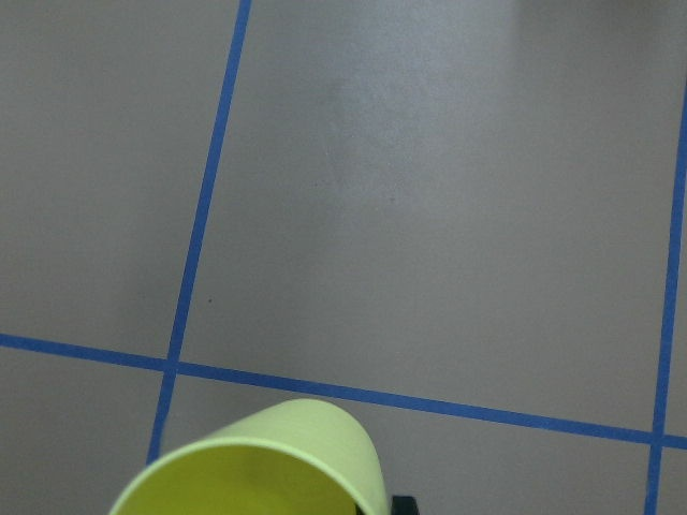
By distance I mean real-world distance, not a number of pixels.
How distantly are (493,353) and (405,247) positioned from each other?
0.370 feet

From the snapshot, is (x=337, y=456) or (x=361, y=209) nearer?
(x=337, y=456)

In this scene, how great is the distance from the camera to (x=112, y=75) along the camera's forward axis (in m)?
0.422

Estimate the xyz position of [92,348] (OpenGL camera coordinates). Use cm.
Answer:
(-20.1, -7.4, -39.7)

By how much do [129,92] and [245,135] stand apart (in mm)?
106

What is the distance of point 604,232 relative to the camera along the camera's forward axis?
1.373 feet

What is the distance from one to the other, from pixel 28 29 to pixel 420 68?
0.340 metres

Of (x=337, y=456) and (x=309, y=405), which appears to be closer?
(x=337, y=456)

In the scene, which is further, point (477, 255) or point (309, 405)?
point (477, 255)

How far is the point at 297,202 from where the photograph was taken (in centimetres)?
41.5

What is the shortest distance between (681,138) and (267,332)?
39.2 cm

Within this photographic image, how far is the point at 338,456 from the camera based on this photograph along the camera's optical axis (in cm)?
13.7

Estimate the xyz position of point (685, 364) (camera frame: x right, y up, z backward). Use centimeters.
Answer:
(28.3, -9.0, -40.8)

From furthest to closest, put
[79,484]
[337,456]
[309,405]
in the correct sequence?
[79,484] > [309,405] > [337,456]

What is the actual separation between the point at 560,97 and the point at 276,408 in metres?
0.384

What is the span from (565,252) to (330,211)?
7.88 inches

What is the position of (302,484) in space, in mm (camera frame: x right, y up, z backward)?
(-16, -85, -185)

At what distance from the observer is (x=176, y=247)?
16.06 inches

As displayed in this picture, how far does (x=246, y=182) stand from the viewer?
0.415 meters

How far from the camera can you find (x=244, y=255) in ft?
1.341

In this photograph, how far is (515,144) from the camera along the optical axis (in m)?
0.425

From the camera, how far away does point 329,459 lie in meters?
0.130

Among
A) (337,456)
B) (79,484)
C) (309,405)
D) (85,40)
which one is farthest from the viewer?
(85,40)
